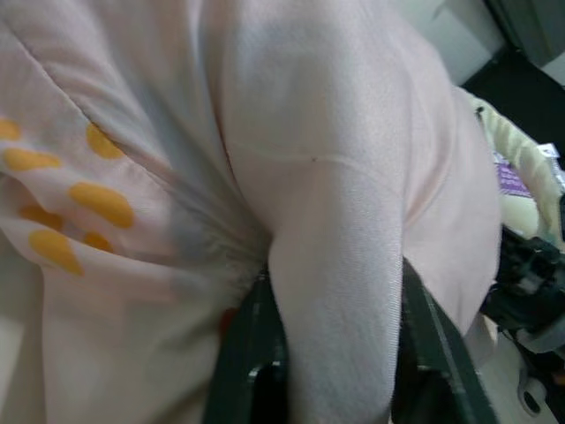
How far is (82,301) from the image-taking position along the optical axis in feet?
0.307

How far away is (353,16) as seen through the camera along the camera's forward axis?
0.273 feet

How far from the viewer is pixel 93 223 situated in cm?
9.0

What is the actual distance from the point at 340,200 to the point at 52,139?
7.4 centimetres

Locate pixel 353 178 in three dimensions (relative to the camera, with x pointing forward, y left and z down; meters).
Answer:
(0.067, -0.013, -0.006)

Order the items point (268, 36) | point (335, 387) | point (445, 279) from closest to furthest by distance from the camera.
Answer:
point (335, 387)
point (268, 36)
point (445, 279)

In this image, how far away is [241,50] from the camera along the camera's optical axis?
0.084 metres

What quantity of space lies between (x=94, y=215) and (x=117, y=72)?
0.121 ft

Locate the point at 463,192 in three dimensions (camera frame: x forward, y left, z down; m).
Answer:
(0.136, -0.067, -0.007)

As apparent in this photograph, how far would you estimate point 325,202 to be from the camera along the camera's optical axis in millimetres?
68

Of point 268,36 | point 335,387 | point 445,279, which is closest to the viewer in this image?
point 335,387

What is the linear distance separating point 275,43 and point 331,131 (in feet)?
0.089

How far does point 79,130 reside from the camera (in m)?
0.089

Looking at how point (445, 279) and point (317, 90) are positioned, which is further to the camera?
point (445, 279)

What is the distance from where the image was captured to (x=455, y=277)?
0.416 ft

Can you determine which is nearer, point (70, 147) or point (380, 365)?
point (380, 365)

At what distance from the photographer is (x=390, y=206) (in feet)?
0.229

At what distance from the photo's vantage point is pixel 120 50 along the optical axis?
0.093 m

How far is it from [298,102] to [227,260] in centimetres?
4.6

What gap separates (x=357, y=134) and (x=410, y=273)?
32 millimetres

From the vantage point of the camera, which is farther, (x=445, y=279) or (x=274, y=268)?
(x=445, y=279)

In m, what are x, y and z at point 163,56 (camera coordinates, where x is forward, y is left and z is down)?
(0.092, 0.031, -0.040)
